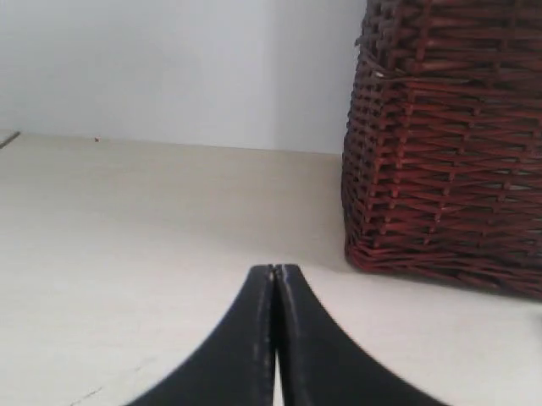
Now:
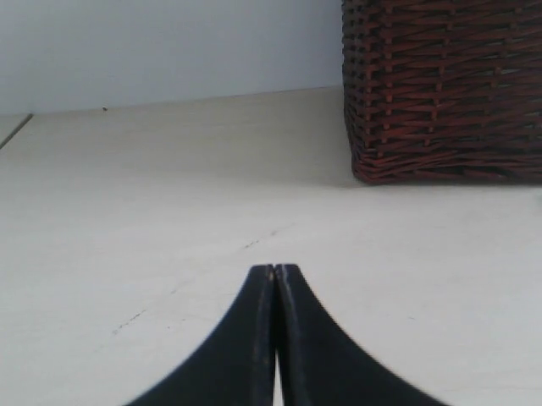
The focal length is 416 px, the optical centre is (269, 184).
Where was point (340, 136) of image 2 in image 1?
[335, 211]
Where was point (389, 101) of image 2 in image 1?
[394, 196]
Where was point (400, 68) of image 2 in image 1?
[410, 166]
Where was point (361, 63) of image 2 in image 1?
[370, 151]
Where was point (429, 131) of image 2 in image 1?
[430, 231]
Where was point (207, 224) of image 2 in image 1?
[185, 292]
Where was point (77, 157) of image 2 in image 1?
[59, 190]
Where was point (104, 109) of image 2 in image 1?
[96, 139]
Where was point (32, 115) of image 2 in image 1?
[19, 133]
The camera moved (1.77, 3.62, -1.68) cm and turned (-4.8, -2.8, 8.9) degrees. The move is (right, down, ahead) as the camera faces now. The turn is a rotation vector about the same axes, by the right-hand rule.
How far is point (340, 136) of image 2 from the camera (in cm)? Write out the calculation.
Same point in image 1: (335, 211)
Lens distortion: small
With the camera's turn undone = (335, 211) rotated by (4.8, 2.8, -8.9) degrees = (357, 164)
Shift in y = 164 - 136 = 28 px
Pixels from centre = 164 - 184 = -20 px
Depth = (focal length * move down - pixels from centre * move ahead) / shift = (416 * 3.62 - (-20) * (-1.68)) / 28 = (1505.92 - 33.6) / 28 = 1472.32 / 28 = 52.6 cm
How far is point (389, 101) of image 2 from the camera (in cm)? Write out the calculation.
Same point in image 1: (394, 196)
Lens distortion: small
With the camera's turn undone = (394, 196) rotated by (4.8, 2.8, -8.9) degrees = (414, 140)
Shift in y = 140 - 101 = 39 px
Pixels from centre = 140 - 184 = -44 px
Depth = (focal length * move down - pixels from centre * move ahead) / shift = (416 * 3.62 - (-44) * (-1.68)) / 39 = (1505.92 - 73.92) / 39 = 1432 / 39 = 36.7 cm
